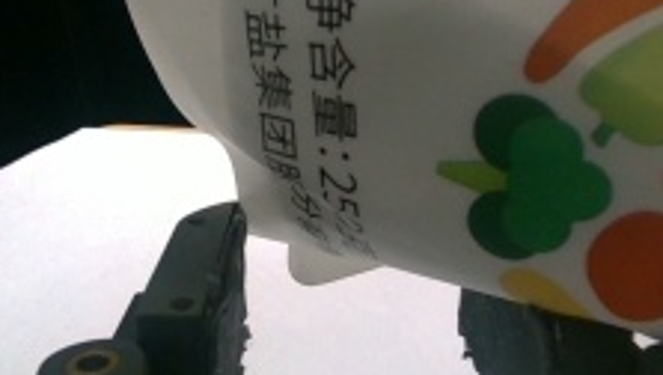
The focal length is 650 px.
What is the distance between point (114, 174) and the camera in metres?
0.465

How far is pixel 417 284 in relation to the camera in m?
0.305

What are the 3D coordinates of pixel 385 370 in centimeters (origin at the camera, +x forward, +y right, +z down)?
(25.0, 2.1, 7.1)

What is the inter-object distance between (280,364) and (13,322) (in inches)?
5.32

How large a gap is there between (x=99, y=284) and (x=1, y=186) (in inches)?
7.39

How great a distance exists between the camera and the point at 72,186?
0.449 meters

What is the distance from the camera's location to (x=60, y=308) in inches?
11.99

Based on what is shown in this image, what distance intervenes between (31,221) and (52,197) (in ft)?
0.123

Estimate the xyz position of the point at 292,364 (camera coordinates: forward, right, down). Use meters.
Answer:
(0.257, -0.016, 0.071)

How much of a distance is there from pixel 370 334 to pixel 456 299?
47 mm

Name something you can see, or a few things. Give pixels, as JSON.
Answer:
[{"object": "white tub", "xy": [566, 84]}]

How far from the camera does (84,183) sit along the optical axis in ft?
1.482

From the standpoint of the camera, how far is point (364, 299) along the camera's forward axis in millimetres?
297

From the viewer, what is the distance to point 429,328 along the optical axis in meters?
0.274

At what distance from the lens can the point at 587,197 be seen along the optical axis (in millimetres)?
65
